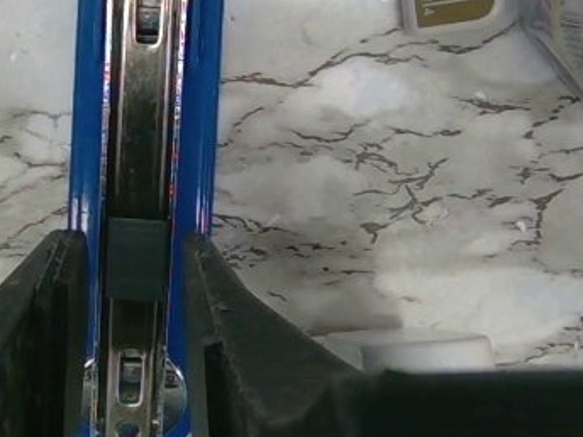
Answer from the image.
- Give me the range from the camera to pixel (531, 251). Use metres. A rough figure will do. Format: JSON
- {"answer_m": 0.20}
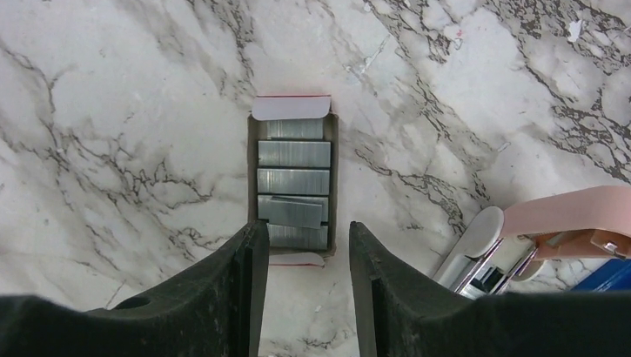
- Give me the range from the camera to pixel (141, 131). Use metres. A rough figure will do. Format: JSON
- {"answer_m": 0.19}
